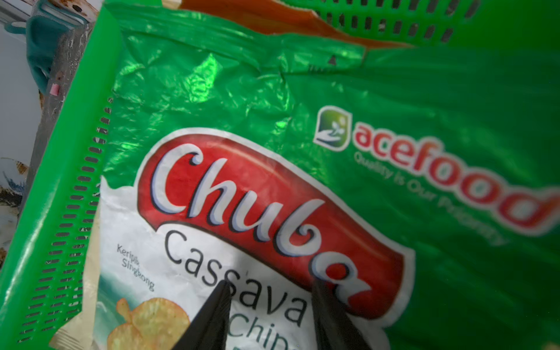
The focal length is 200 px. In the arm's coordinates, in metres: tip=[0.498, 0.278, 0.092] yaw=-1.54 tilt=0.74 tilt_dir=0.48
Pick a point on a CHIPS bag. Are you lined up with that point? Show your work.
CHIPS bag: at (304, 158)
Spot straight below the gripper: (273, 289)
Gap right in the image ≈ 0.018 m
Gap up in the image ≈ 0.057 m
Image right, in the arm's axes = (cos(yaw), sin(yaw)) = (cos(-1.54), sin(-1.54)) = (0.031, -1.000)
Image up, in the arm's axes = (-sin(yaw), cos(yaw)) = (1.000, 0.031)
Move = gap right * image right + gap up * image up = 0.018 * (0.031, -1.000) + 0.057 * (1.000, 0.031) = (0.058, -0.016) m
New position = tip + move = (0.498, 0.278) + (0.058, -0.016) = (0.556, 0.262) m
Distance to move = sqrt(0.058^2 + (-0.016)^2) = 0.060 m
Lined up (within 0.02 m)? 0.060 >= 0.02, so no
